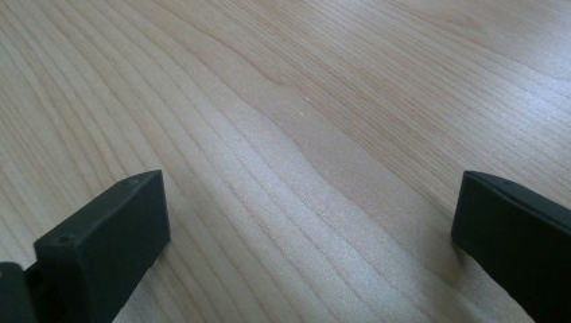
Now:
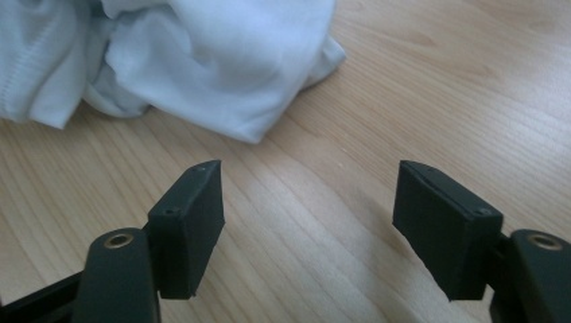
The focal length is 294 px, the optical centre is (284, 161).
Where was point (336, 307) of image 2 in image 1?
[280, 258]
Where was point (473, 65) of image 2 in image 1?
[455, 15]
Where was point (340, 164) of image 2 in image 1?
[300, 113]
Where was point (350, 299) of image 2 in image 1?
[297, 250]
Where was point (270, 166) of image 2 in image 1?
[223, 112]
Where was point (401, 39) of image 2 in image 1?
out of view
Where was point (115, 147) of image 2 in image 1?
[55, 88]
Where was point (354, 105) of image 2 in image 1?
[322, 53]
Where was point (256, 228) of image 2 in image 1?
[202, 175]
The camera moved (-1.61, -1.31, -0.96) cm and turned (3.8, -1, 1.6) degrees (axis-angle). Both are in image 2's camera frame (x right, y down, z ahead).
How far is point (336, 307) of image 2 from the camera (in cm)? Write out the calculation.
Same point in image 1: (280, 258)
Lens distortion: small
With the camera's turn undone = (280, 258) rotated by (-3.8, 1, -1.6) degrees = (288, 280)
Shift in x = 288 - 336 = -48 px
Pixels from centre = 288 - 284 = 4 px
Depth = (focal length * move right - pixels from centre * move ahead) / shift = (294 * (-1.61) - 4 * (-0.96)) / (-48) = (-473.34 - (-3.84)) / (-48) = -469.5 / (-48) = 9.8 cm
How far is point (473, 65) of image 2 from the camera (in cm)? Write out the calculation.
Same point in image 1: (455, 15)
Lens distortion: small
With the camera's turn undone = (455, 15) rotated by (-3.8, 1, -1.6) degrees = (453, 33)
Shift in y = 33 - 65 = -32 px
Pixels from centre = 33 - 161 = -128 px
Depth = (focal length * move down - pixels from centre * move ahead) / shift = (294 * (-1.31) - (-128) * (-0.96)) / (-32) = (-385.14 - 122.88) / (-32) = -508.02 / (-32) = 15.9 cm
